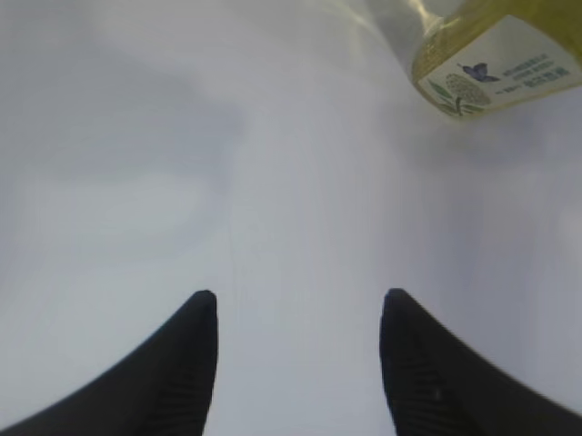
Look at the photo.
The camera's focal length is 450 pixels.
**Question:** From the camera's point of view, which is nearer: the juice bottle at 496,64 or the point at 298,318? Tell me briefly.
**Answer:** The juice bottle at 496,64 is in front.

**Question:** I'd like to know the distance between the point at 142,57 and the juice bottle at 496,64. Tell me briefly.
**Answer:** Around 20.2 centimeters, point to point.

**Question:** What is the depth value of the point at 282,224? Tell me briefly.
**Answer:** I'd estimate 28.9 centimeters.

**Question:** Can you tell how far the point at 422,222 is from the camera? Tell me briefly.
**Answer:** The depth is 29.7 centimeters.

**Question:** Which is nearer in depth, the point at 118,308 or the point at 558,18? Tell me briefly.
**Answer:** The point at 558,18 sits closer.

